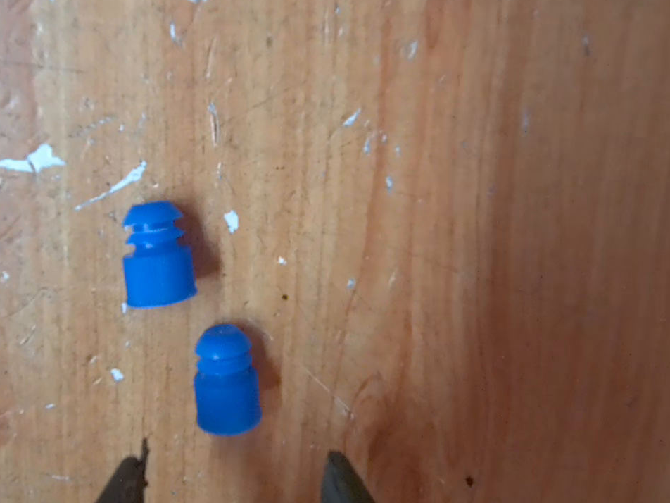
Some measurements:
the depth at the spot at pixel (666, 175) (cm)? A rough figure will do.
15 centimeters
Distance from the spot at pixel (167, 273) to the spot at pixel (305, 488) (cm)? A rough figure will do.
8 centimeters
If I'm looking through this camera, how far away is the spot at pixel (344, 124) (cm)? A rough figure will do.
12 centimeters
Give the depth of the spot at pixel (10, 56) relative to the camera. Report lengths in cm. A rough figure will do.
9 centimeters
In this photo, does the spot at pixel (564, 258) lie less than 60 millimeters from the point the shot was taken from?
no
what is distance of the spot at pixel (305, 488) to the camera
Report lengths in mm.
142 millimeters
